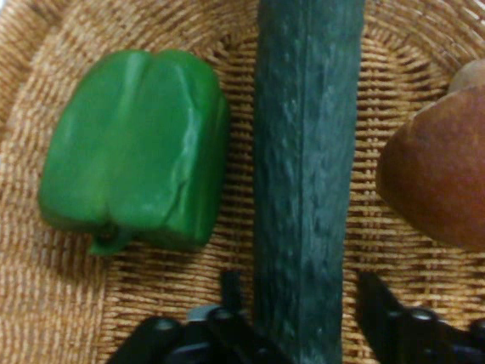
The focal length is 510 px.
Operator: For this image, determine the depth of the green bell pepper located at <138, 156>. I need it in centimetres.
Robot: 20.5 cm
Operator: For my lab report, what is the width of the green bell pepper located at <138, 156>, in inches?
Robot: 3.0 in
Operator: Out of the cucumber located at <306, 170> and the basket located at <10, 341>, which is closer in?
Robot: the cucumber
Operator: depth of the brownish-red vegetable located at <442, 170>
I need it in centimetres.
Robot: 17.9 cm
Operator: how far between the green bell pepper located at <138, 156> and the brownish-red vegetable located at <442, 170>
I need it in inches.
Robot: 4.4 in
